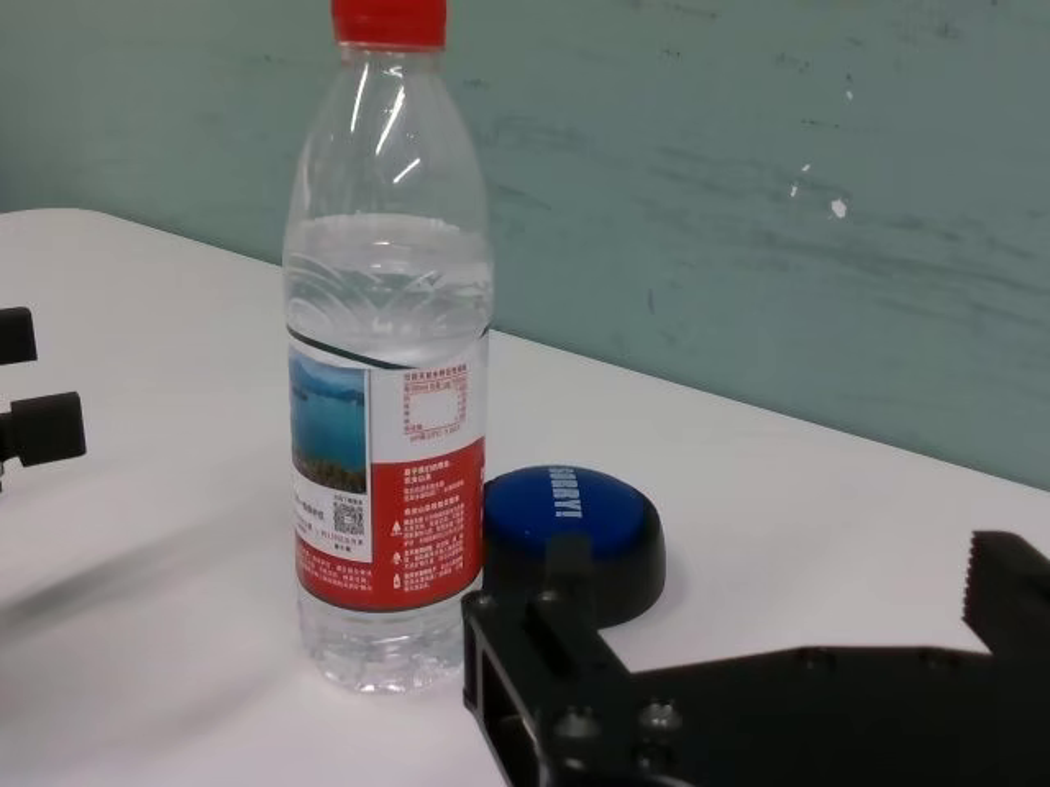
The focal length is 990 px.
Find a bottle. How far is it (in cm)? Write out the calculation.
Pixel: (388, 261)
Endpoints: (291, 346), (486, 346)
Size in the image = 486 - 291 = 195 px
Physical size ≈ 5.9 cm
Distance from the camera = focal length * physical size / size in the image = 990 * 5.9 / 195 = 30.0 cm
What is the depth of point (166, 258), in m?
0.809
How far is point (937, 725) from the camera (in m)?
0.109
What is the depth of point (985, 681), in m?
0.117
